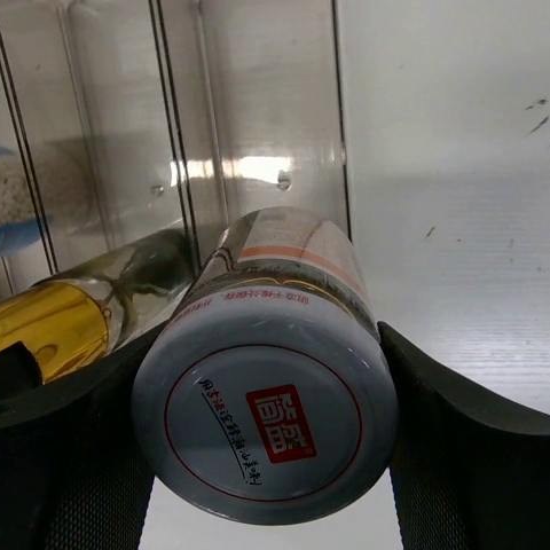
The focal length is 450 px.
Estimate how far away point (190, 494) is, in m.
0.11
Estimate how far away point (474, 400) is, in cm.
8.2
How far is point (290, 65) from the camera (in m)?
0.25
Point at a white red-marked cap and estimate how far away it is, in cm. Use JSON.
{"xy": [266, 406], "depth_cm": 9.8}
